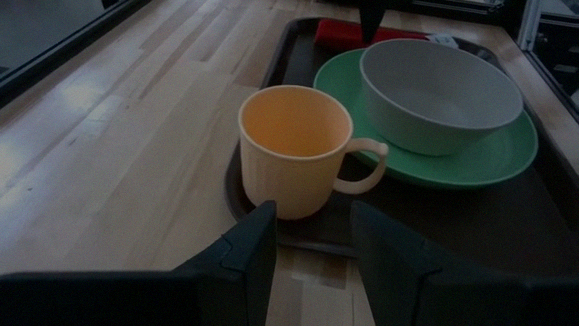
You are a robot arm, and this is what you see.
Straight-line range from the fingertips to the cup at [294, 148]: 17.8 centimetres.
